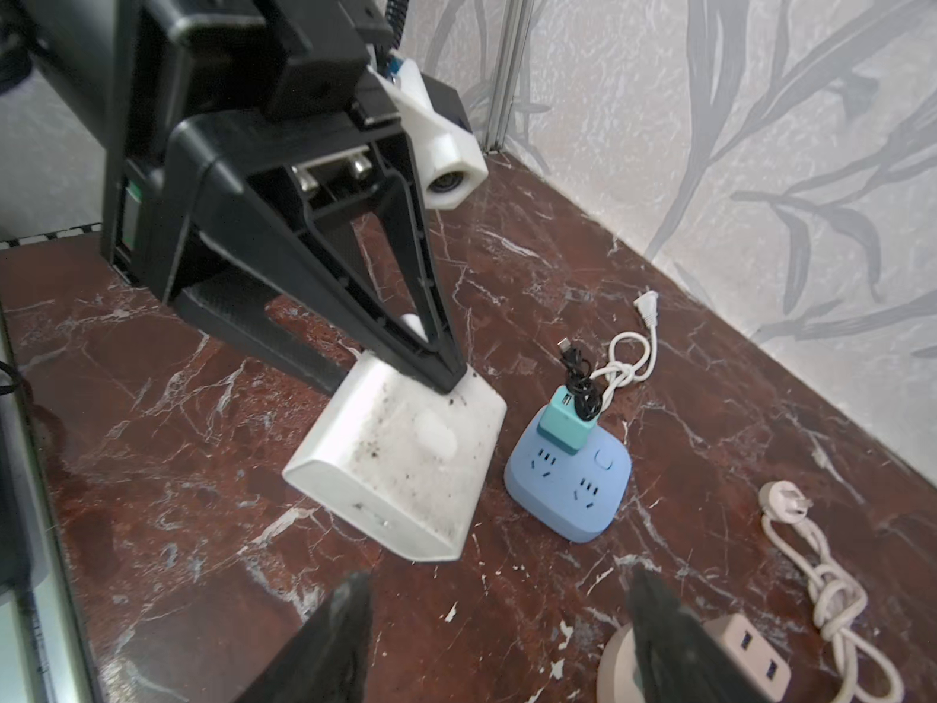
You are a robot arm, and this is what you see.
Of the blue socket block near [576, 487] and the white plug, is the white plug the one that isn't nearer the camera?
no
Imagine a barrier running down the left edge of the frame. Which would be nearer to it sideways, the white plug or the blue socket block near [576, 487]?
the white plug
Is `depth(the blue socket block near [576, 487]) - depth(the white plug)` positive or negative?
positive
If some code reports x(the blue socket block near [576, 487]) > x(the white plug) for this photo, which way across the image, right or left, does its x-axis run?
right
